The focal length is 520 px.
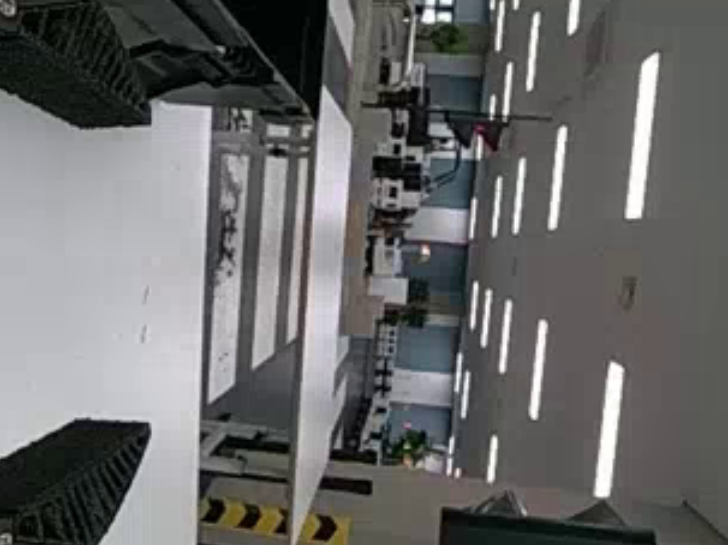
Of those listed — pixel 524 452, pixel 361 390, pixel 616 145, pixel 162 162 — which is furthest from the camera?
pixel 361 390

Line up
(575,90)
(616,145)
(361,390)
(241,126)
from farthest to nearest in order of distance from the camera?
(361,390)
(575,90)
(616,145)
(241,126)

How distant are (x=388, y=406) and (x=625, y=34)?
9.921 metres

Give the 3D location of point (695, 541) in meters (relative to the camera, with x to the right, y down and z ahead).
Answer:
(1.648, 1.342, 2.631)

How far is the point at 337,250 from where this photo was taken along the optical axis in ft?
5.439

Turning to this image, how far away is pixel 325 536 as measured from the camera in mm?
2521

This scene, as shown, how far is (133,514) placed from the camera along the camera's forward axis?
49.5cm

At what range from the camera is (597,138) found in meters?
5.272

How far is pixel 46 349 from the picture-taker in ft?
1.160

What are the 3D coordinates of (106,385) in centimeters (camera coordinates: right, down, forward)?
(-21.9, 9.6, 43.3)

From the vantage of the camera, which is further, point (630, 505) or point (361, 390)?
point (361, 390)

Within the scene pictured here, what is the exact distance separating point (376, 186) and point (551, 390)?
4.728 metres

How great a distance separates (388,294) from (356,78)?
5.399 metres

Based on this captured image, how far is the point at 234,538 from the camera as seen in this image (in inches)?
99.67

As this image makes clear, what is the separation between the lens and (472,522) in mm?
1788

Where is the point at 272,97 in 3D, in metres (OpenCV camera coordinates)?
(-0.067, -0.128, 0.378)

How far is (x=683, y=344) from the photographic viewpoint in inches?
129.12

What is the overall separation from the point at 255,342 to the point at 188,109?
9.907ft

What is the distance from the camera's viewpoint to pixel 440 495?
9.356ft

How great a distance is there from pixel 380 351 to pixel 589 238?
8.764 metres

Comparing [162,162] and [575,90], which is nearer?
[162,162]

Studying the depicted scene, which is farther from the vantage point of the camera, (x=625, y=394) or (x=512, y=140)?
(x=512, y=140)

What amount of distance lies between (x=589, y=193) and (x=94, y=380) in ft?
18.518
